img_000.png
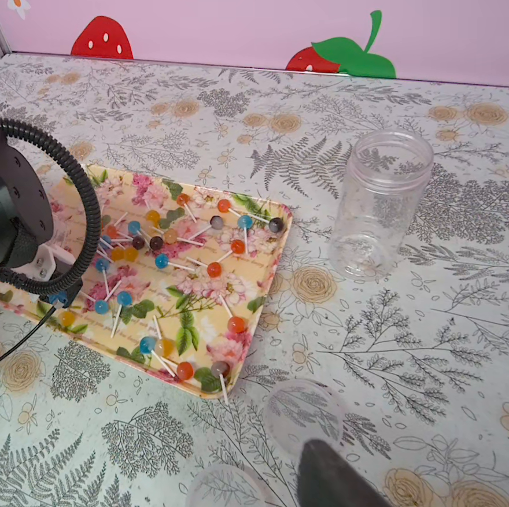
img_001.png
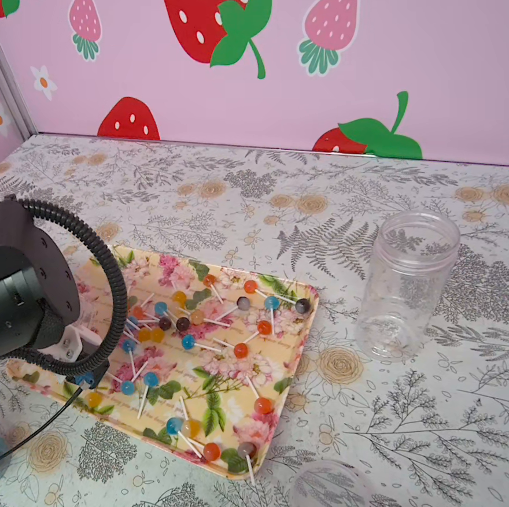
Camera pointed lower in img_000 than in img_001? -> Yes
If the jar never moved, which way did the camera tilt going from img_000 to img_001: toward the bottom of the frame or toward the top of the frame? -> Toward the top of the frame
